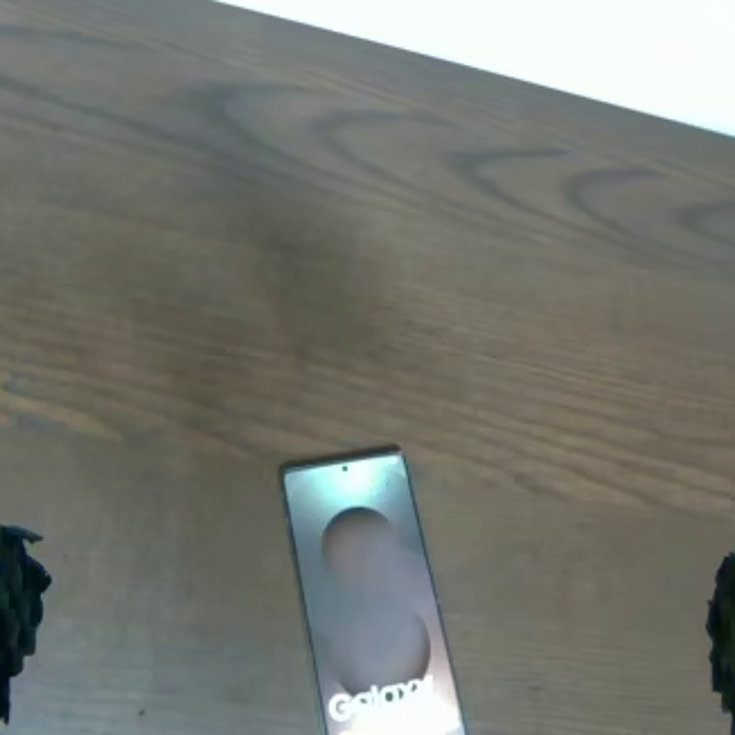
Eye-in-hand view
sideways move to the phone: left: 1.1 centimeters
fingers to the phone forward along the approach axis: 25.9 centimeters
